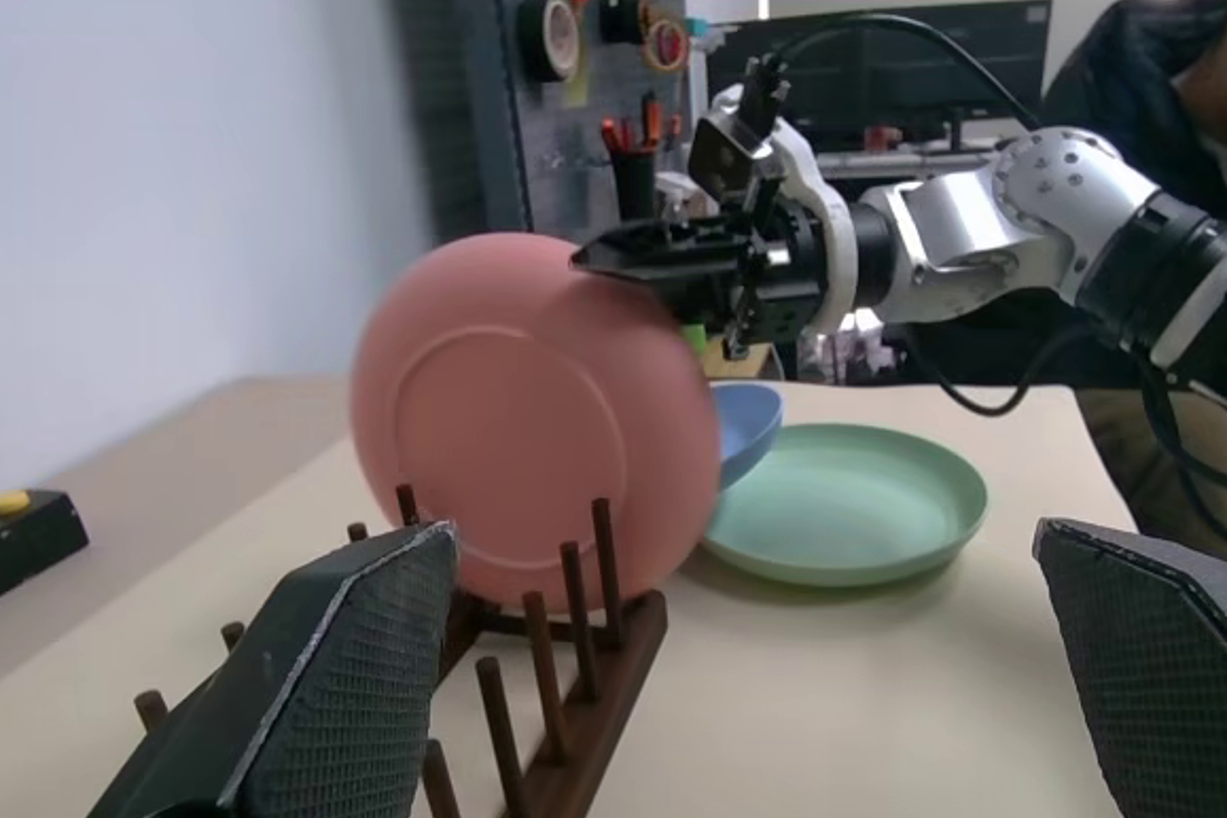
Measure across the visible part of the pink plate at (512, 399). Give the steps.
Actual size ≈ 17.4 cm
Opposite edges: (394, 288), (681, 559)
Size in the image = √((681 − 394)² + (559 − 288)²) = 395 px
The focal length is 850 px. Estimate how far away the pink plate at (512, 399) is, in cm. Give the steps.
Distance from the camera = focal length × actual size ÷ size in the image = 850 × 17.4 ÷ 395 = 37.4 cm
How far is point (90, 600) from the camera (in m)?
0.48
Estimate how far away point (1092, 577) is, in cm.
9.1
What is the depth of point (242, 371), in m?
0.86
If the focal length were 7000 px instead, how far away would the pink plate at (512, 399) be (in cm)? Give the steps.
Distance from the camera = focal length × actual size ÷ size in the image = 7000 × 17.4 ÷ 395 = 308.4 cm
